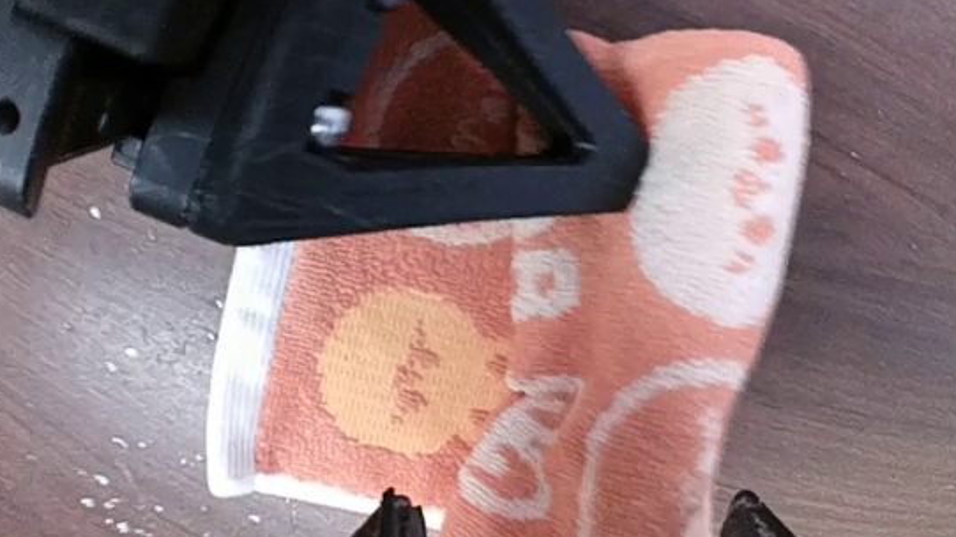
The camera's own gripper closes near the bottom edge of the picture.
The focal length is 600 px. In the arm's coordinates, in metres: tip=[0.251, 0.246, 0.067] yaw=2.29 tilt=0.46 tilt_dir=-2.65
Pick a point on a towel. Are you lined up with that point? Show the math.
Towel: at (531, 375)
Spot straight below the gripper: (564, 495)
Error right in the image: about -0.005 m
Error up in the image: about 0.019 m
Image right, in the arm's axes = (cos(yaw), sin(yaw)) = (cos(2.29), sin(2.29)) = (-0.659, 0.752)
Image up, in the arm's axes = (-sin(yaw), cos(yaw)) = (-0.752, -0.659)
Move = error right * image right + error up * image up = -0.005 * (-0.659, 0.752) + 0.019 * (-0.752, -0.659) = (-0.011, -0.016) m
New position = tip + move = (0.251, 0.246) + (-0.011, -0.016) = (0.240, 0.230) m
Length of the move = sqrt((-0.011)^2 + (-0.016)^2) = 0.019 m
Lined up (within 0.02 m)? 0.019 < 0.02, so yes
